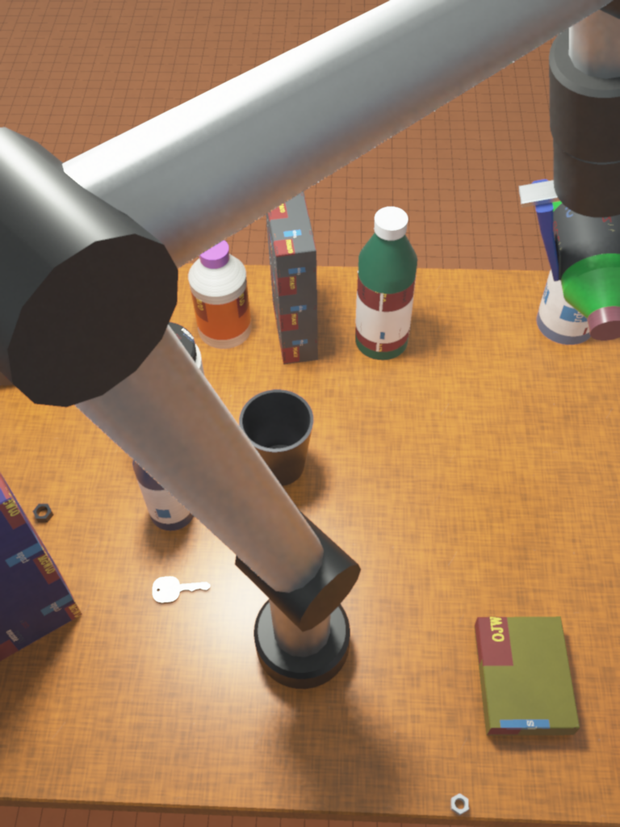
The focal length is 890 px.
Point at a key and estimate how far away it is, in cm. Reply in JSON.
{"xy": [173, 589], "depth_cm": 80.3}
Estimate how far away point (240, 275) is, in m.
0.899
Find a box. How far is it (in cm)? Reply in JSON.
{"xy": [294, 279], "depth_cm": 84.1}
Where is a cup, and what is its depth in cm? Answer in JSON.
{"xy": [279, 430], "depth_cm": 87.0}
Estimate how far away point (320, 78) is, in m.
0.324
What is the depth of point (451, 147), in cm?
205.1
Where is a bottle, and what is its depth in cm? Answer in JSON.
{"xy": [590, 268], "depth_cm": 68.7}
